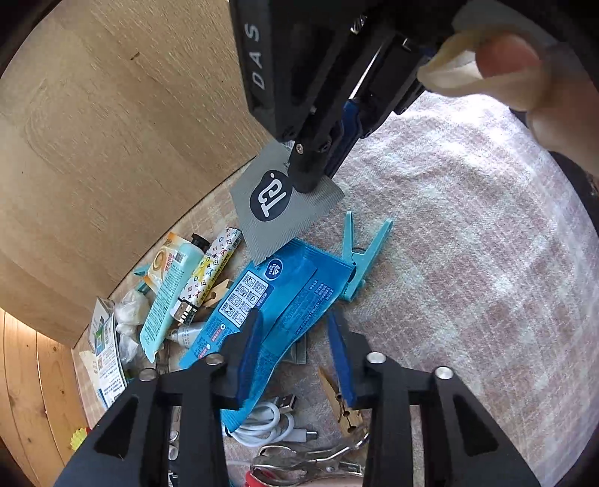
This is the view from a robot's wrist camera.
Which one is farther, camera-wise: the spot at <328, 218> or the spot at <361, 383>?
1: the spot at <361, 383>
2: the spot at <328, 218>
2

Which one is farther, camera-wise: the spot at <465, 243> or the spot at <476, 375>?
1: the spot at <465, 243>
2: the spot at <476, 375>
1

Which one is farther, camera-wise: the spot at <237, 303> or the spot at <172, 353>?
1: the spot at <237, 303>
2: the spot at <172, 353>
2

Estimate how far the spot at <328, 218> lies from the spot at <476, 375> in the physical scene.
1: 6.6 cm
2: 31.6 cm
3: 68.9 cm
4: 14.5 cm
4

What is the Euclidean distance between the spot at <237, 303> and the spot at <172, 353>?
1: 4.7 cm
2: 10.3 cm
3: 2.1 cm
2

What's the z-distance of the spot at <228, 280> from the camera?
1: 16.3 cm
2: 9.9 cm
1

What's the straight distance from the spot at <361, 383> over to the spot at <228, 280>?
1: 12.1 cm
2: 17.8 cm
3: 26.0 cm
1

